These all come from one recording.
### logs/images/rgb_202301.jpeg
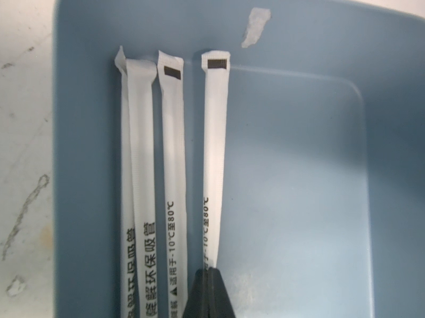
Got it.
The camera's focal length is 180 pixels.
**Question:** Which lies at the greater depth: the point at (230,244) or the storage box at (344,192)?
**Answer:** The storage box at (344,192)

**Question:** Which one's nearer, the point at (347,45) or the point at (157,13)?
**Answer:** The point at (157,13)

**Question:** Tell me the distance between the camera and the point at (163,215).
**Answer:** 9.0 cm

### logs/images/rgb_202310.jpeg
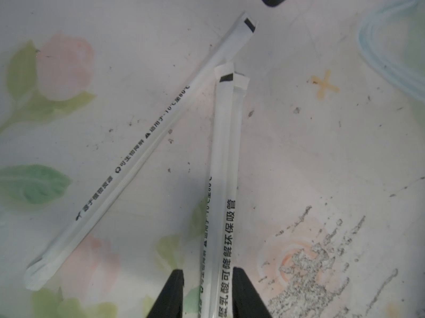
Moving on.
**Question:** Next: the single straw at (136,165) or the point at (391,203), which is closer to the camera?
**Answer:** The single straw at (136,165)

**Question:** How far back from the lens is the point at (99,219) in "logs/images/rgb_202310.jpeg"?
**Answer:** 11.7 cm

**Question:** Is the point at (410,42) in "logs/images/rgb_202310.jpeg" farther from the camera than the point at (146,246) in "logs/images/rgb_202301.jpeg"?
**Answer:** Yes

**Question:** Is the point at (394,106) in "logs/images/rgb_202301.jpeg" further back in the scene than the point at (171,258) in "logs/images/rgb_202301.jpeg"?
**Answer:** Yes

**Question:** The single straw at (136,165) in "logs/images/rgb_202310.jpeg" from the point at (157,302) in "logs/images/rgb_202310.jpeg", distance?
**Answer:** 8.1 cm

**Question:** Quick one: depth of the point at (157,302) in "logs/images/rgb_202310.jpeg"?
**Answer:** 6.6 cm

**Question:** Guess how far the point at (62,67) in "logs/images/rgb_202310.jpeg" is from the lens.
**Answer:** 12.4 cm

